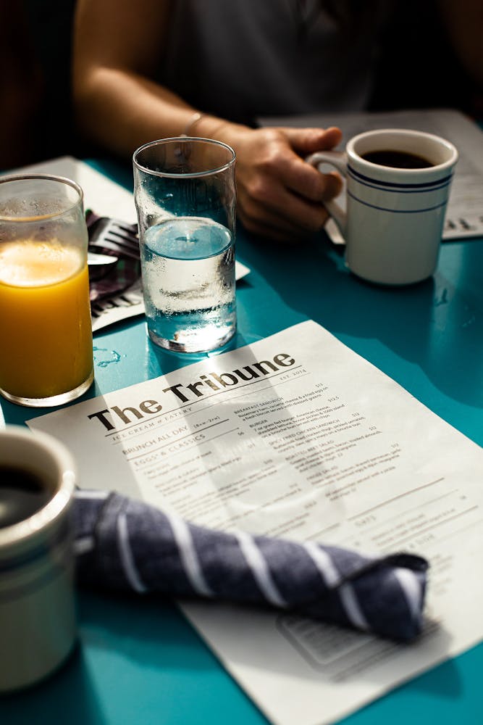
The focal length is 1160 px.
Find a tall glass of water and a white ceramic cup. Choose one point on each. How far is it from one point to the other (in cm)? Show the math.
Tall glass of water: pixel (187, 241), depth ≈ 71.7 cm
White ceramic cup: pixel (392, 205), depth ≈ 76.2 cm
Difference in the image plane ≈ 13.5 cm
Depth difference = 76.2 - 71.7 = 4.5 cm
Distance = sqrt(difference in the image plane^2 + depth difference^2) = sqrt(13.5^2 + 4.5^2) = 14.2 cm
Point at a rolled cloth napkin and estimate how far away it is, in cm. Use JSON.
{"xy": [245, 568], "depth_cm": 56.8}
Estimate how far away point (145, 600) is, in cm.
58.5
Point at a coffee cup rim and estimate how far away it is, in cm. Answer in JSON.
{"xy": [405, 137], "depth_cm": 80.7}
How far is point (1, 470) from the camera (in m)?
0.551
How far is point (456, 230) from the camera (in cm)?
85.8
